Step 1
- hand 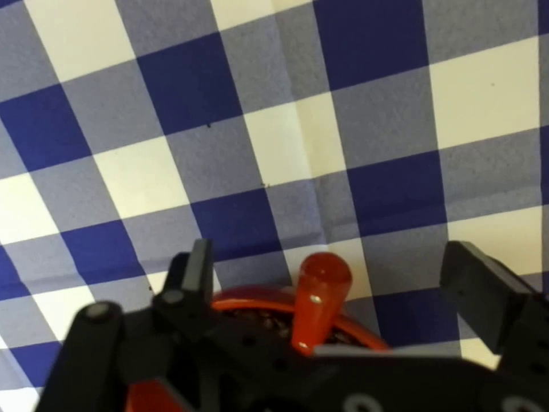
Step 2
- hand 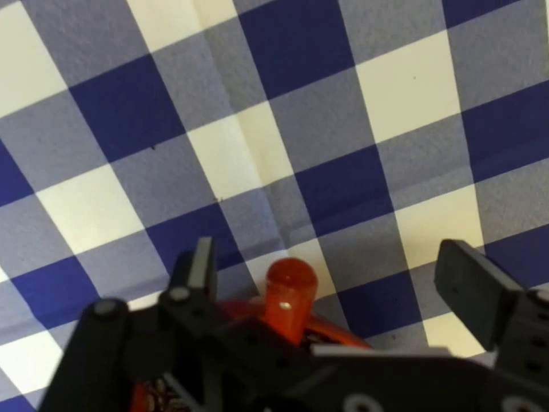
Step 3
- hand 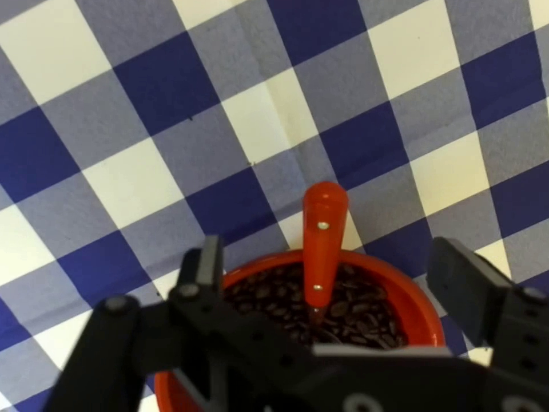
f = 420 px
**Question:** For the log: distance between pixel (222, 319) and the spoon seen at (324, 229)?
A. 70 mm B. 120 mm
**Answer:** B.

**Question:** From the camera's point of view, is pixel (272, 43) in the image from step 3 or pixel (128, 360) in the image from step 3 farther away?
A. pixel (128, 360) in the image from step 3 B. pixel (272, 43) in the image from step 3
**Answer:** B.

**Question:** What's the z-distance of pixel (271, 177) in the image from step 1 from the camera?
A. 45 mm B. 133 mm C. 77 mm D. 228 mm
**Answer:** D.

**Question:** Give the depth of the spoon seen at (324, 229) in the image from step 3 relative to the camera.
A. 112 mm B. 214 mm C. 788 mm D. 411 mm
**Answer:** B.

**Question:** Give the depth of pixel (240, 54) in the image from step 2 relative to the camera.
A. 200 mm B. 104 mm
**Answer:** A.

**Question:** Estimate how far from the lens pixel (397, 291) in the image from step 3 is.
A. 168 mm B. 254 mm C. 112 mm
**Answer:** B.

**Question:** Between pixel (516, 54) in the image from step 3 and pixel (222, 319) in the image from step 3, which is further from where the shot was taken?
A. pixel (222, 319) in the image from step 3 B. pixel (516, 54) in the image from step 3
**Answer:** B.

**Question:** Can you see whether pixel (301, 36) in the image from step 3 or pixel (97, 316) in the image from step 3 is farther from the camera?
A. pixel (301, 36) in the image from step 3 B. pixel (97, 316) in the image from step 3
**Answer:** A.

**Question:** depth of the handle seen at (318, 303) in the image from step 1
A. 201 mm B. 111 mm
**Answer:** A.

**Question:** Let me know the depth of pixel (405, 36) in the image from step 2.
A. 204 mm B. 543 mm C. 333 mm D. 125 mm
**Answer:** A.

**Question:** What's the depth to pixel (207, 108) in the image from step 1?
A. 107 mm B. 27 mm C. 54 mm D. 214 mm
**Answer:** D.

